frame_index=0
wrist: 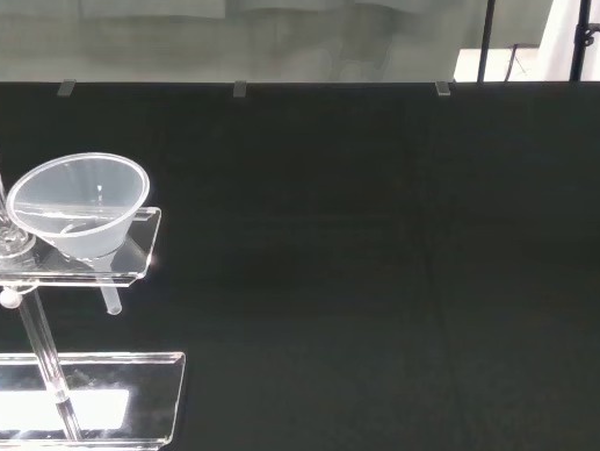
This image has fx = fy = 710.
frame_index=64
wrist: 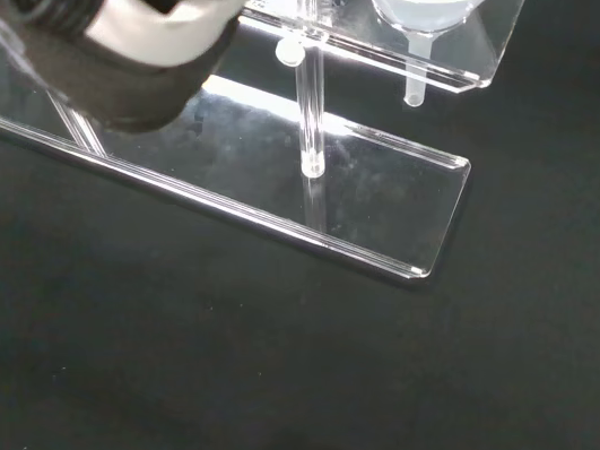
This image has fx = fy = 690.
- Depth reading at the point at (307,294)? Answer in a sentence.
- The range from the camera to the point at (307,294) is 16.8 inches.
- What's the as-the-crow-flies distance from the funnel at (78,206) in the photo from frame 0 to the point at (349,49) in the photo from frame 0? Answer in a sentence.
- The distance separating the funnel at (78,206) in the photo from frame 0 and the point at (349,49) in the photo from frame 0 is roughly 31.1 inches.
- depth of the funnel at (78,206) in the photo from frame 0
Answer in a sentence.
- The z-distance from the camera to the funnel at (78,206) in the photo from frame 0 is 19.3 inches.
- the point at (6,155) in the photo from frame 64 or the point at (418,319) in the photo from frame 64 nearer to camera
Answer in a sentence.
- Of the point at (6,155) in the photo from frame 64 and the point at (418,319) in the photo from frame 64, the one in front from the camera's view is the point at (418,319) in the photo from frame 64.
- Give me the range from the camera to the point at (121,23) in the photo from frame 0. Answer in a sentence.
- By my estimate, the point at (121,23) in the photo from frame 0 is 44.8 inches from the camera.
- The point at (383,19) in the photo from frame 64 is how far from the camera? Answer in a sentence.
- The point at (383,19) in the photo from frame 64 has a depth from the camera of 11.7 inches.
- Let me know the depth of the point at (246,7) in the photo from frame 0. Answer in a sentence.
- In camera coordinates, the point at (246,7) in the photo from frame 0 has a depth of 44.7 inches.
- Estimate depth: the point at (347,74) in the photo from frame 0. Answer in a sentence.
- The range from the camera to the point at (347,74) in the photo from frame 0 is 48.1 inches.
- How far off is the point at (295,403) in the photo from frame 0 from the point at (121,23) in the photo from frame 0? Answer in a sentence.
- distance from the point at (121,23) in the photo from frame 0 to the point at (295,403) in the photo from frame 0 is roughly 30.2 inches
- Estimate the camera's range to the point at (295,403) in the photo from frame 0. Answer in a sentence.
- The scene depth at the point at (295,403) in the photo from frame 0 is 23.4 inches.
